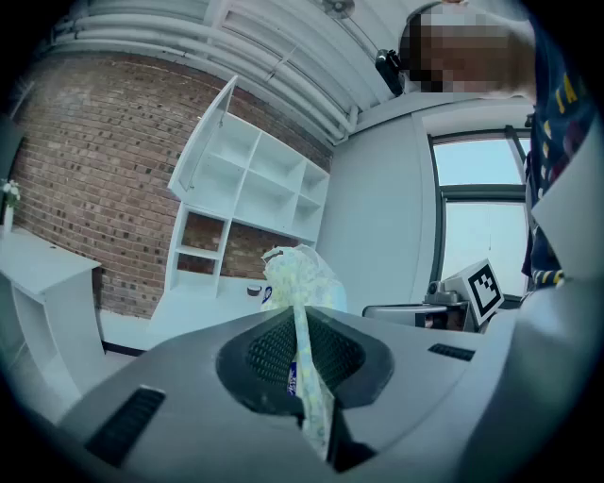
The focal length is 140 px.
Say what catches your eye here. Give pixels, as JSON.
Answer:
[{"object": "pack", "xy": [300, 279]}]

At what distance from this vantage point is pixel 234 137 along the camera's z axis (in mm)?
914

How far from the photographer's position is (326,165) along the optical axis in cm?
175.0

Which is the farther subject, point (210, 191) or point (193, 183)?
point (210, 191)

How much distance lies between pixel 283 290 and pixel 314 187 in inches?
54.74

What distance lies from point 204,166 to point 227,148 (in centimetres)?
24.8

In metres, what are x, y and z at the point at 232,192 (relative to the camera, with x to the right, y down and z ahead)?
(-0.533, -0.361, 1.005)

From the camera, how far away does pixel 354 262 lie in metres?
1.289

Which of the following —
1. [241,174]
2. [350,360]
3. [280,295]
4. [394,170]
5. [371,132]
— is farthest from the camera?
[371,132]

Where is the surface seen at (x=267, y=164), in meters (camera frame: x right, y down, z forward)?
(-0.305, -0.665, 1.157)

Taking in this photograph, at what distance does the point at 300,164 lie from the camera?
1139 mm

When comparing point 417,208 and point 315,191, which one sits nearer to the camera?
point 417,208

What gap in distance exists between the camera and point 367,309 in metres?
0.166

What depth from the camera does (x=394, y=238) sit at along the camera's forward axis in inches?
42.39

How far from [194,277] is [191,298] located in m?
0.253

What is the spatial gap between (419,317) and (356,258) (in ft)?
4.010

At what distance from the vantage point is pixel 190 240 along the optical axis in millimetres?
893

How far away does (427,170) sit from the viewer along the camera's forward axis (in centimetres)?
93.4
